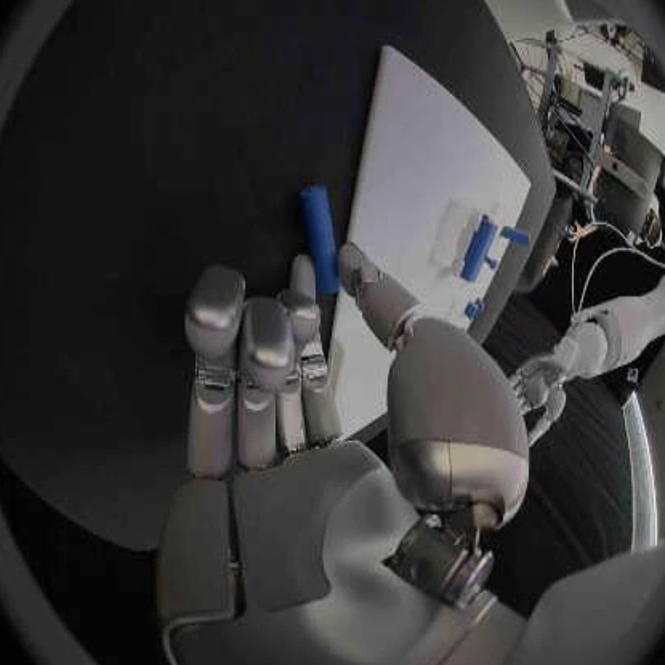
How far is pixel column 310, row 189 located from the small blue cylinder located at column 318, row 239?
I'd say 2 centimetres.

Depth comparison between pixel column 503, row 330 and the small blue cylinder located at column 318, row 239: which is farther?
Pixel column 503, row 330, by depth.

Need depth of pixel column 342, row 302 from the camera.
Pixel column 342, row 302 sits about 17 centimetres away.

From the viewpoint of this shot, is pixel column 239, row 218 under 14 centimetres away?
Yes

